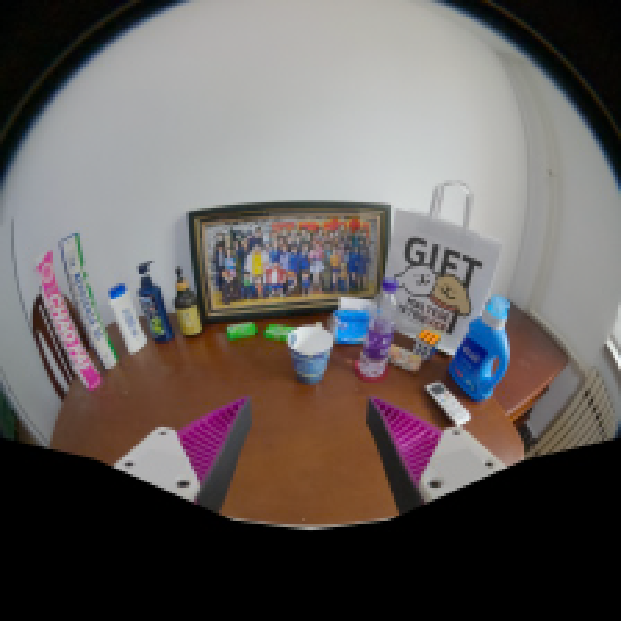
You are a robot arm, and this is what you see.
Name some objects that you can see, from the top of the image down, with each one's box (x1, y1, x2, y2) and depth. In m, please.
white gift bag: [385, 180, 502, 355], 0.535 m
framed group photo: [189, 202, 391, 322], 0.677 m
dark blue pump bottle: [139, 261, 175, 344], 0.533 m
brown bottle: [175, 266, 202, 335], 0.612 m
purple plastic bottle: [355, 277, 399, 380], 0.462 m
white bottle: [108, 283, 147, 355], 0.487 m
blue detergent bottle: [449, 297, 510, 402], 0.432 m
blue tissue pack: [333, 310, 369, 344], 0.646 m
green small box: [227, 322, 258, 341], 0.644 m
blue and white cup: [288, 324, 333, 385], 0.535 m
green small box: [263, 324, 294, 341], 0.652 m
white remote control: [424, 383, 471, 427], 0.475 m

